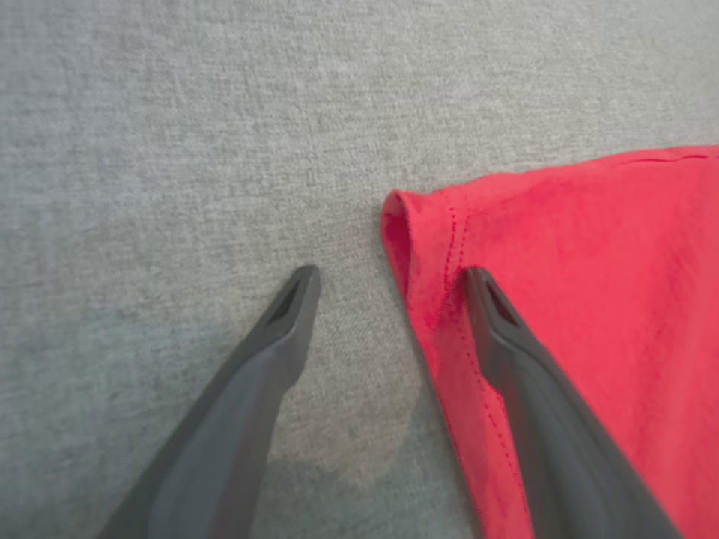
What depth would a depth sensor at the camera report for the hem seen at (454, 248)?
Depth: 10.1 centimeters.
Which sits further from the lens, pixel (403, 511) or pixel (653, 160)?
Pixel (653, 160) is deeper.
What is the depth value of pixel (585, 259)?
Around 11.8 centimeters.
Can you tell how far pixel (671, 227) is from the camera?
Roughly 13.2 centimeters.
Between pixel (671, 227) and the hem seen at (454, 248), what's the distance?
My estimate is 10.1 centimeters.
